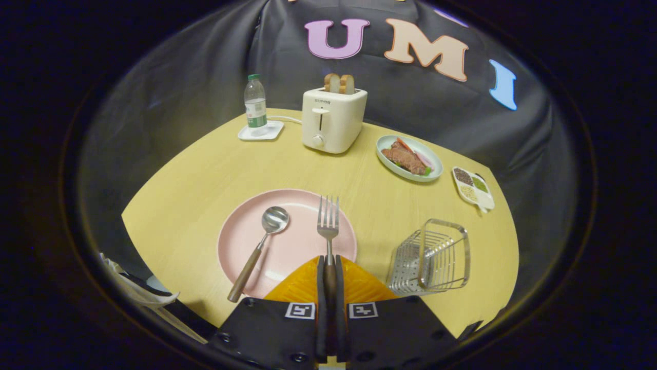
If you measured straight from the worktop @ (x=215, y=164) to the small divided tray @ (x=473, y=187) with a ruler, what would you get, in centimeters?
74.0
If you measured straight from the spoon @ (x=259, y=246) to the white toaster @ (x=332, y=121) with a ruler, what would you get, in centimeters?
32.6
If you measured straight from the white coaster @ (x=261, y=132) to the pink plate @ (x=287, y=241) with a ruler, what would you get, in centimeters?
41.4
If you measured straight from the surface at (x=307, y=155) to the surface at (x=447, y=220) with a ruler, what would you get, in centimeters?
38.7
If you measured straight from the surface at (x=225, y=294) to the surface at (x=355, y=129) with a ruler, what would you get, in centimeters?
53.1
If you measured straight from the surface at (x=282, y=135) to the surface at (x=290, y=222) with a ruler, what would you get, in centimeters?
35.3
